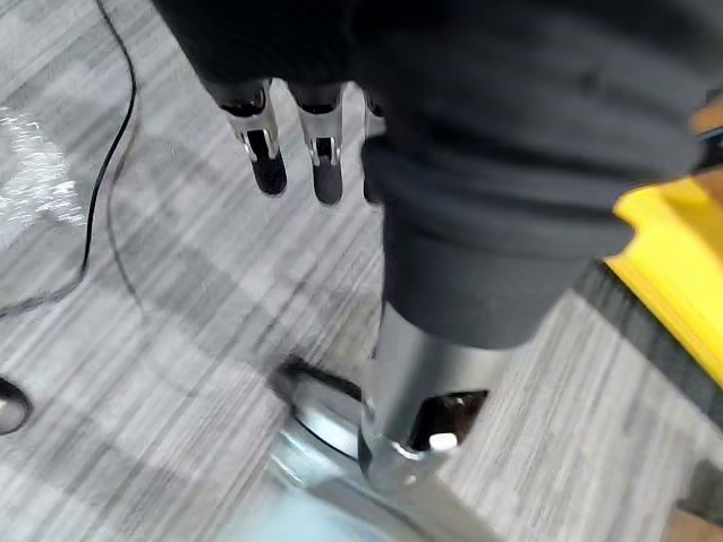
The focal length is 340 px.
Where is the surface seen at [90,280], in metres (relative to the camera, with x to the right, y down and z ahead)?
(-0.447, 0.015, 0.578)

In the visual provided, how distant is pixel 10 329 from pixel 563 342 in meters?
1.091

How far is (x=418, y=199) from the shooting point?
6.8 cm

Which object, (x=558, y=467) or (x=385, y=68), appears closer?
(x=385, y=68)

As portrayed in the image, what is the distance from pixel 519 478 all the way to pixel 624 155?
882 millimetres

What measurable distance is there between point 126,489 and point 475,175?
0.718 metres

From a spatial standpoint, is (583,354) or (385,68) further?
(583,354)

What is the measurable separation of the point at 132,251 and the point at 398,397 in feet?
2.093

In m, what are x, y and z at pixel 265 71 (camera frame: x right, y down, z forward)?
(-0.024, -0.051, 0.090)

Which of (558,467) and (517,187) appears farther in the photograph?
(558,467)

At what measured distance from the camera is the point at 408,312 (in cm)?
8.9

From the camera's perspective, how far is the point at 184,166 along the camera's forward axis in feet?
2.104

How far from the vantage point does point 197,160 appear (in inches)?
25.53

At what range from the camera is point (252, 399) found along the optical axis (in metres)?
0.591

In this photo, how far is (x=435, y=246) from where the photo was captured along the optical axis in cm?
7.2

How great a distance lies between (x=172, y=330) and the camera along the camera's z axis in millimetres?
594

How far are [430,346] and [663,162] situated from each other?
63 millimetres

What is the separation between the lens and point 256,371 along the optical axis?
60.4 cm

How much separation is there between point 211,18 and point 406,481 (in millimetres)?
169

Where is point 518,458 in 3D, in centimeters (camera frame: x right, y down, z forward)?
(35.2, 42.0, 74.5)

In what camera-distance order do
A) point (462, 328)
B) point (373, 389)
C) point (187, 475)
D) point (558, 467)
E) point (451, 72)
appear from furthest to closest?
1. point (558, 467)
2. point (187, 475)
3. point (373, 389)
4. point (462, 328)
5. point (451, 72)

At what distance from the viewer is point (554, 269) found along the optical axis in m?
0.072

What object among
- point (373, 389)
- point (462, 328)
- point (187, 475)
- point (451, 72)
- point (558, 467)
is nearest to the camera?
point (451, 72)
